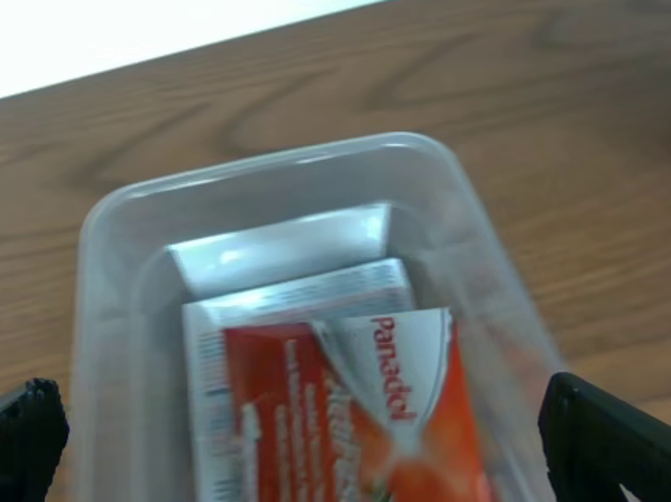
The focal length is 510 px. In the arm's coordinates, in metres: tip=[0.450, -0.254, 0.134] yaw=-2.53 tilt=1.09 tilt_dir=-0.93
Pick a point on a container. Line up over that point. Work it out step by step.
Container: pixel (391, 172)
Where the gripper would land: (298, 473)
Error right in the image ≈ 0.036 m
Error up in the image ≈ 0.099 m
Image right, in the arm's axes = (cos(yaw), sin(yaw)) = (cos(-2.53), sin(-2.53)) = (-0.819, -0.574)
Image up, in the arm's axes = (-sin(yaw), cos(yaw)) = (0.574, -0.819)
Move = error right × image right + error up × image up = 0.036 × (-0.819, -0.574) + 0.099 × (0.574, -0.819) = (0.027, -0.102) m
Goal = tip + move = (0.450, -0.254) + (0.027, -0.102) = (0.477, -0.356) m
Length of the move = √(0.027² + (-0.102)²) = 0.106 m
Lined up already (within 0.02 m)? 0.106 ≥ 0.02, so no
